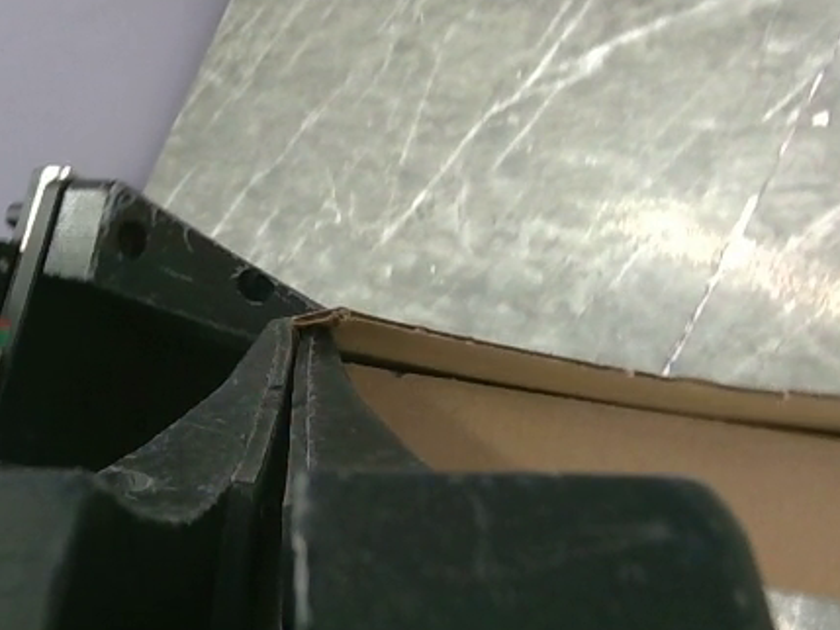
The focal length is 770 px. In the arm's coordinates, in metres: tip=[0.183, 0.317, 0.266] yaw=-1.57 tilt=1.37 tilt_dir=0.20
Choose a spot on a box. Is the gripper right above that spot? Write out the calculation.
Box: pixel (825, 478)
Going straight down, the gripper lands at: (750, 469)
Error right in the image ≈ 0.070 m
Error up in the image ≈ -0.025 m
Image right, in the arm's axes = (cos(yaw), sin(yaw)) = (cos(-1.57), sin(-1.57)) = (0.001, -1.000)
Image up, in the arm's axes = (-sin(yaw), cos(yaw)) = (1.000, 0.001)
Move = error right × image right + error up × image up = 0.070 × (0.001, -1.000) + (-0.025) × (1.000, 0.001) = (-0.025, -0.070) m
Target = tip + move = (0.183, 0.317) + (-0.025, -0.070) = (0.158, 0.247) m
Distance to move = √((-0.025)² + (-0.070)²) = 0.074 m
Lined up (within 0.02 m)? 0.074 ≥ 0.02, so no
